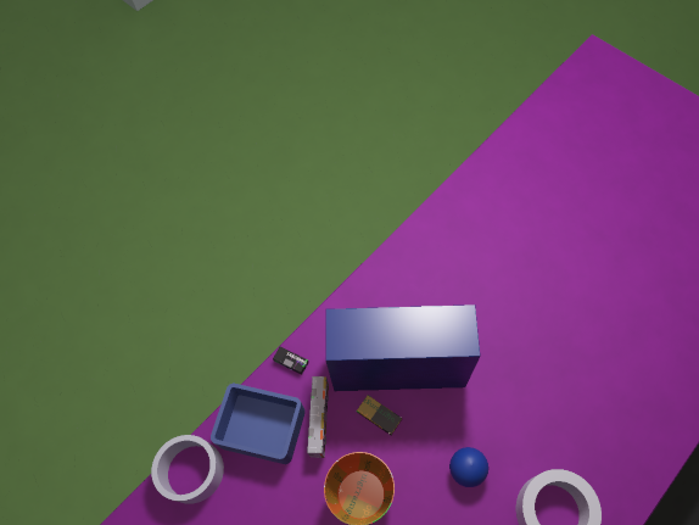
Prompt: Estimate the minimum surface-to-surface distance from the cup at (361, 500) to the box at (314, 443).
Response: 3.1 cm

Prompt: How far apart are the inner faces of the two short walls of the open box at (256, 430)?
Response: 10.4 cm

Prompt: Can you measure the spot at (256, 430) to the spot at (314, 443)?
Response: 10.6 cm

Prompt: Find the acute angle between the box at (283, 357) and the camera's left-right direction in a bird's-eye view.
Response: 27°

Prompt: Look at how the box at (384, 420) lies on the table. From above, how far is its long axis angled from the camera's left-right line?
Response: 36°

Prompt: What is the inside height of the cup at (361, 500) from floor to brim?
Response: 8.5 cm

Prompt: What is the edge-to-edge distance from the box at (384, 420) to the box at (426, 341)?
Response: 0.9 cm

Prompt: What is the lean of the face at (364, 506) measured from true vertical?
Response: 90°

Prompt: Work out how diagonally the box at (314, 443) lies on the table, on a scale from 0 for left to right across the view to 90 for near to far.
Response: 88°

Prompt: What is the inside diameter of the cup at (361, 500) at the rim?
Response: 9.3 cm

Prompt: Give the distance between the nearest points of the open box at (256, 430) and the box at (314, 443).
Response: 1.3 cm

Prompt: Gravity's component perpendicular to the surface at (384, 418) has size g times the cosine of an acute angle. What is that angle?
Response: 1°

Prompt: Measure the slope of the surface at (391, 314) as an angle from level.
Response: 0°

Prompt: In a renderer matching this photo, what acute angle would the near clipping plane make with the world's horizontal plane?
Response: 27°

